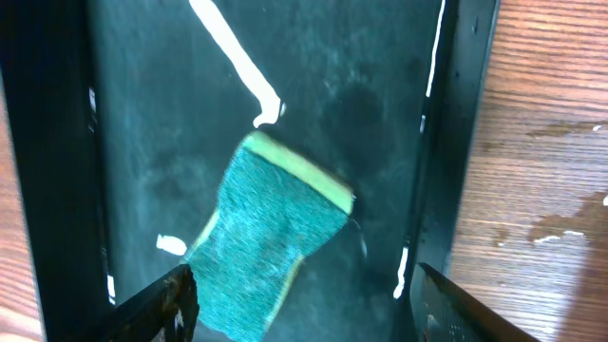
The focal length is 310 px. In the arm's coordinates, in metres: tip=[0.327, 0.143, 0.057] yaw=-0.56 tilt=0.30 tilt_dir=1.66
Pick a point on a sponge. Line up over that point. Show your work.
Sponge: at (281, 213)
Going straight down, the gripper lands at: (320, 228)
Offset right in the picture ≈ -0.017 m
Offset up in the picture ≈ 0.007 m
Picture right, in the arm's axes = (cos(yaw), sin(yaw)) = (cos(-0.56), sin(-0.56)) = (0.847, -0.531)
Picture up, in the arm's axes = (-sin(yaw), cos(yaw)) = (0.531, 0.847)
Move = offset right * picture right + offset up * picture up = -0.017 * (0.847, -0.531) + 0.007 * (0.531, 0.847) = (-0.011, 0.015) m
New position = tip + move = (0.327, 0.143) + (-0.011, 0.015) = (0.316, 0.158) m
Distance to move = sqrt((-0.011)^2 + 0.015^2) = 0.019 m
Already lined up (within 0.02 m)? 0.019 < 0.02, so yes
